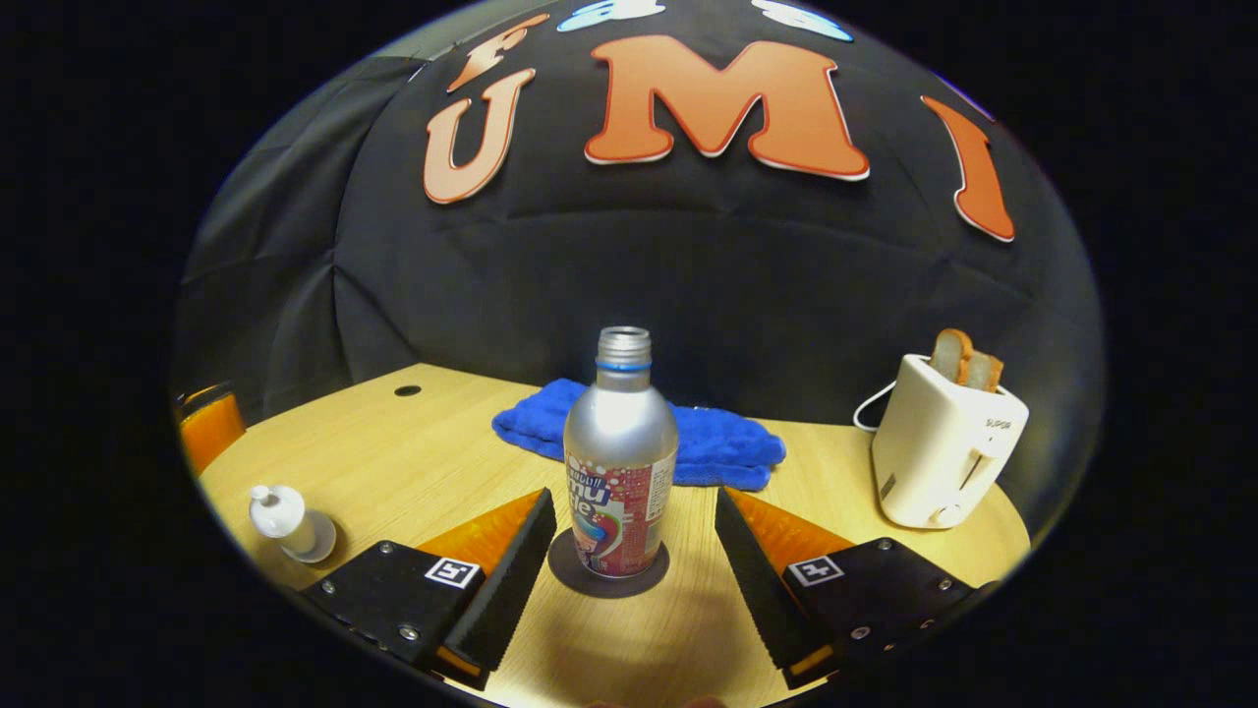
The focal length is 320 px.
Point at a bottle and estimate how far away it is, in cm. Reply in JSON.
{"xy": [622, 439], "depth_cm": 12.8}
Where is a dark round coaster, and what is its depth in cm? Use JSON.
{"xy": [592, 583], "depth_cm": 15.9}
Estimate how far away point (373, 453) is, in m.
0.281
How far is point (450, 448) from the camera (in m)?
0.321
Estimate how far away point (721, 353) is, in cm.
40.1
